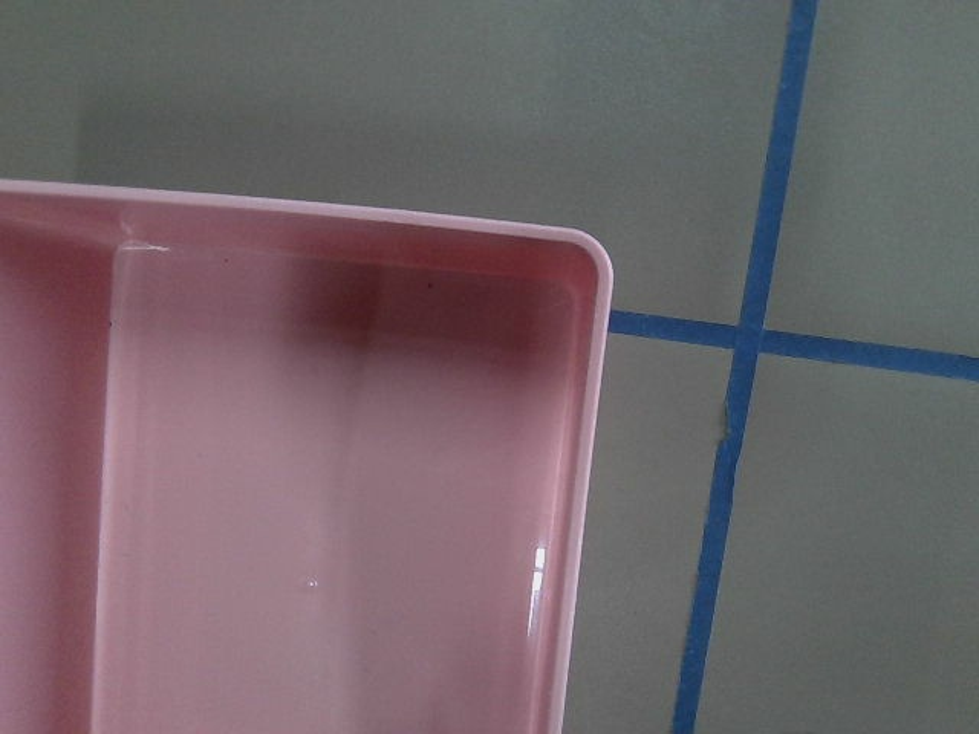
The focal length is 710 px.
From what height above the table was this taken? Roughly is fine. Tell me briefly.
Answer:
The camera is 319 millimeters above the table.
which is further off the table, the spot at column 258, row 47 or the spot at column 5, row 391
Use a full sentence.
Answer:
Of the spot at column 258, row 47 and the spot at column 5, row 391, the spot at column 5, row 391 is higher.
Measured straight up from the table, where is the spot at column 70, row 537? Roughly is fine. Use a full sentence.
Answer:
The spot at column 70, row 537 is 20 millimeters above the table.
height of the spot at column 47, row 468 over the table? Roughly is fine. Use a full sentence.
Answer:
Measured up from the table, the spot at column 47, row 468 is at 33 millimeters.
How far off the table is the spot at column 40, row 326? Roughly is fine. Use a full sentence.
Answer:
Relative to the table, the height of the spot at column 40, row 326 is 41 millimeters.
